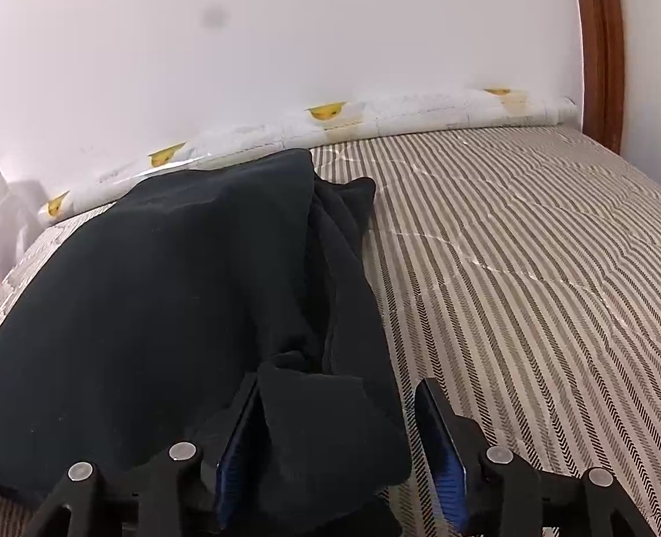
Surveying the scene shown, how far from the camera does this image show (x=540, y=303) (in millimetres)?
195

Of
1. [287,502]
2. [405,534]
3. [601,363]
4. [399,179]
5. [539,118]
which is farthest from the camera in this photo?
[539,118]

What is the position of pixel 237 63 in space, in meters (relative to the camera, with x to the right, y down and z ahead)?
(-0.144, -0.316, 0.476)

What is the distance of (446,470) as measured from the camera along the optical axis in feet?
0.244

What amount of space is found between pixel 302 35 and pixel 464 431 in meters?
0.546

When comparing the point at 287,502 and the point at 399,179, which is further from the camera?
the point at 399,179

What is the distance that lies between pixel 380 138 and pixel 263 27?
250mm

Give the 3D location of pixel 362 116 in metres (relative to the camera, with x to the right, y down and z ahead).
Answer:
(0.045, -0.219, 0.483)

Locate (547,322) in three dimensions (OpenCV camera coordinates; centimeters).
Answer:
(12.7, 3.0, 18.2)

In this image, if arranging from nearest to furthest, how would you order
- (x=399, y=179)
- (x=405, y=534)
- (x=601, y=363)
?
(x=405, y=534) < (x=601, y=363) < (x=399, y=179)

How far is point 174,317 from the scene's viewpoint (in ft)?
0.489

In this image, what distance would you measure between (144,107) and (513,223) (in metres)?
0.566

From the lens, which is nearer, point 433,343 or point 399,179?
point 433,343

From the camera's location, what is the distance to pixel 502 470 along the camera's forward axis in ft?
0.208

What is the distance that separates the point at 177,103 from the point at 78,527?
1.955 feet

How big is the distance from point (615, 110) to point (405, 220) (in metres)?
0.512

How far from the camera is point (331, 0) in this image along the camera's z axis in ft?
1.381

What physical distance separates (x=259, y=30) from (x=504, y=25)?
1.250 feet

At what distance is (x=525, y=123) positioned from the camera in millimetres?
457

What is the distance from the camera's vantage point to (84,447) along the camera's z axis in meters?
0.109

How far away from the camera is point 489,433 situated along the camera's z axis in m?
0.137

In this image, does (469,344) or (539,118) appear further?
(539,118)

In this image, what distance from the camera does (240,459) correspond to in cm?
7.5
